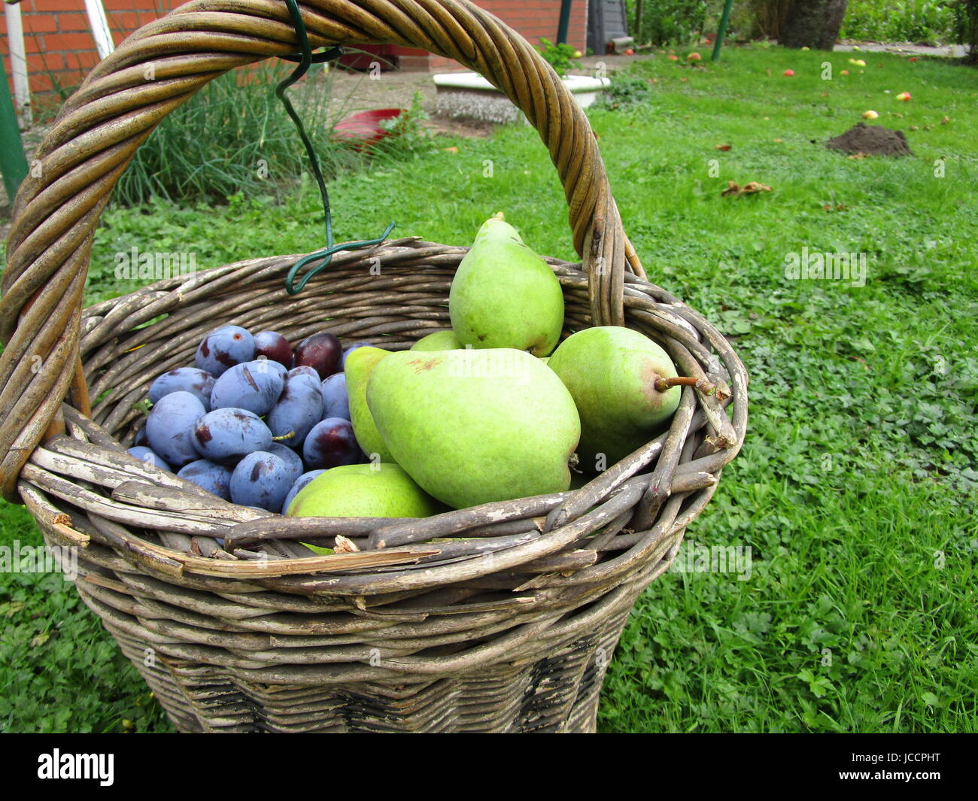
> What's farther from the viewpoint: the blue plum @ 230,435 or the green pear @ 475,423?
the blue plum
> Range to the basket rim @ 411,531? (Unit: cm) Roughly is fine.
roughly 36 cm
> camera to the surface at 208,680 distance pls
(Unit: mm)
roughly 397 mm
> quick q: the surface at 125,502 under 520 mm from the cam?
yes
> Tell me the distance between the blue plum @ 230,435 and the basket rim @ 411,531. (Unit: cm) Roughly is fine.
roughly 16 cm
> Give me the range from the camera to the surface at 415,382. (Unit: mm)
roughly 434 mm
